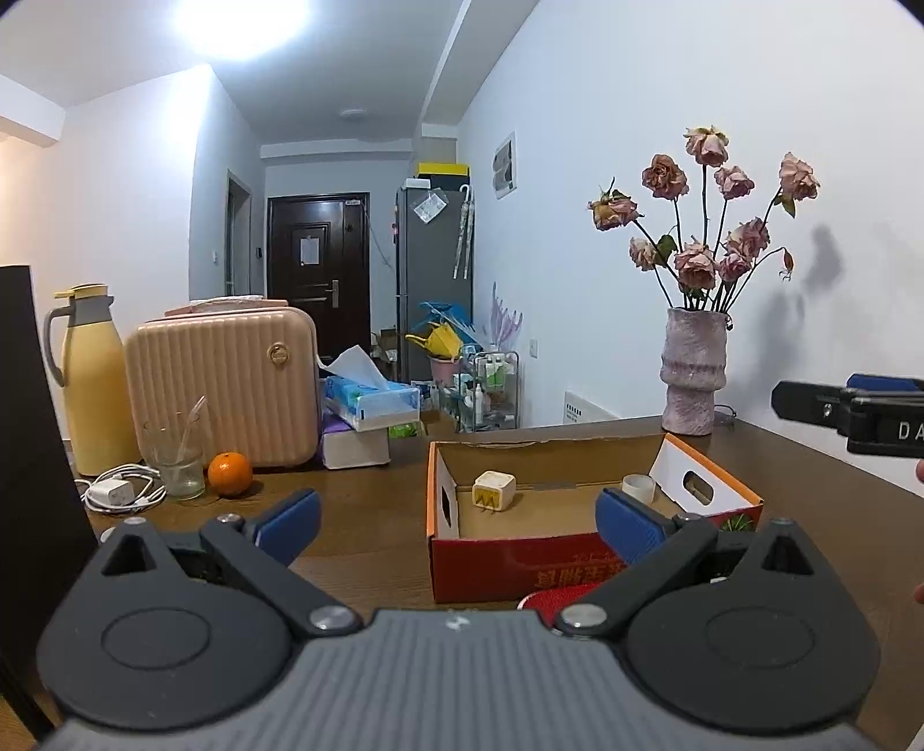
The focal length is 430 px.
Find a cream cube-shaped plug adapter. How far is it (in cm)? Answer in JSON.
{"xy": [494, 490], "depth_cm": 49.7}
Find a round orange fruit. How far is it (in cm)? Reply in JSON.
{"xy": [230, 474], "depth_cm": 50.1}
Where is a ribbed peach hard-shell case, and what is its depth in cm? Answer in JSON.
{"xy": [226, 387], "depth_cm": 54.7}
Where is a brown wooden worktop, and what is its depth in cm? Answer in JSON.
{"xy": [370, 520], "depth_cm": 48.0}
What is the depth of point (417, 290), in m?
3.143
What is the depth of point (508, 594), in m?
0.340
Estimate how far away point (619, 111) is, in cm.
117.1
